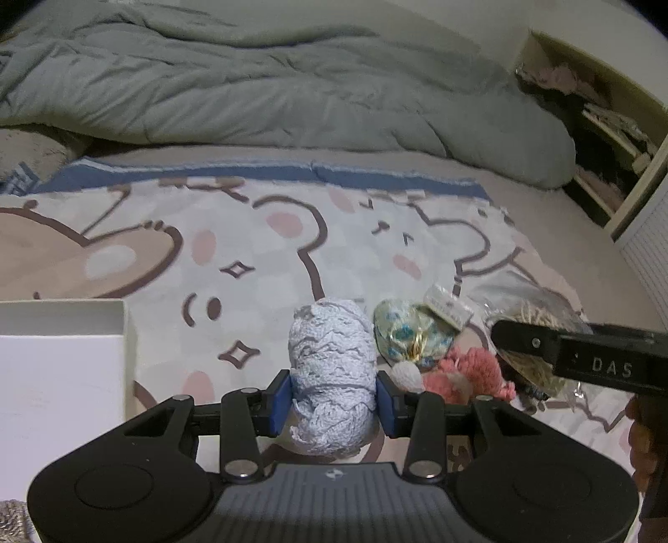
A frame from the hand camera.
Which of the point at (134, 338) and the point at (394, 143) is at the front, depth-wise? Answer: The point at (134, 338)
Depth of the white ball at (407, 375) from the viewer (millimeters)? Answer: Approximately 263 mm
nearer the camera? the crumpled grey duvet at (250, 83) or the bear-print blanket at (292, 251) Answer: The bear-print blanket
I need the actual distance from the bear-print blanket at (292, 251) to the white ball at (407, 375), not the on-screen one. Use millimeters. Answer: Approximately 192 mm
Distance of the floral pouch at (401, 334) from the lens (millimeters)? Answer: Approximately 298 mm
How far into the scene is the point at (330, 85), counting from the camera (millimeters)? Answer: Approximately 570 mm
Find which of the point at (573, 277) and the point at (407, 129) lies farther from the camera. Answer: The point at (407, 129)
